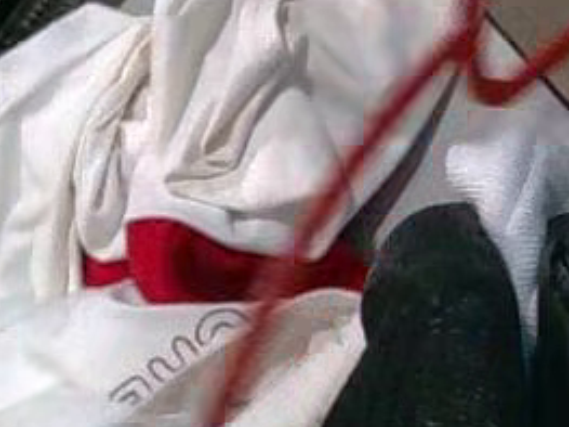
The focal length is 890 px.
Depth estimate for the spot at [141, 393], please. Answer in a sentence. The depth of the spot at [141, 393] is 0.293 m.
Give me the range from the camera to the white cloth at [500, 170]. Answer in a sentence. The white cloth at [500, 170] sits 0.088 m from the camera.
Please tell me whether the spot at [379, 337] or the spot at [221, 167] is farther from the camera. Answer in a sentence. From the camera's viewpoint, the farther of the spot at [379, 337] and the spot at [221, 167] is the spot at [221, 167].
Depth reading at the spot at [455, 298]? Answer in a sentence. The camera sees the spot at [455, 298] at a depth of 0.070 m.
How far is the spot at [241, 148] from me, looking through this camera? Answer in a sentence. Seen from the camera, the spot at [241, 148] lies at a depth of 0.323 m.
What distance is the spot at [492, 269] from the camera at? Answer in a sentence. The camera is separated from the spot at [492, 269] by 0.075 m.
